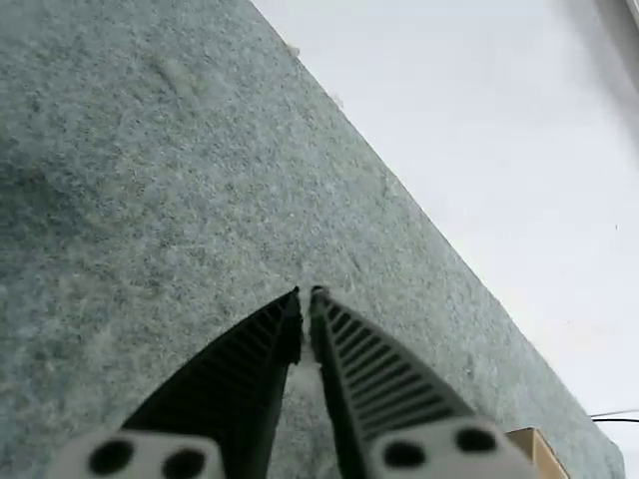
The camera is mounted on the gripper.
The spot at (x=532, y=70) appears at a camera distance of 386 millimeters.
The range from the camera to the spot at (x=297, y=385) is 241 millimeters.
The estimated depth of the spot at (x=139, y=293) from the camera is 192 millimeters.
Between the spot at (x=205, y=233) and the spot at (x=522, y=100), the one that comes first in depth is the spot at (x=205, y=233).
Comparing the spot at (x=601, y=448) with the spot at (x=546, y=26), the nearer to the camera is the spot at (x=546, y=26).
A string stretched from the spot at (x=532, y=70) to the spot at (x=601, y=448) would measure 547 millimeters.
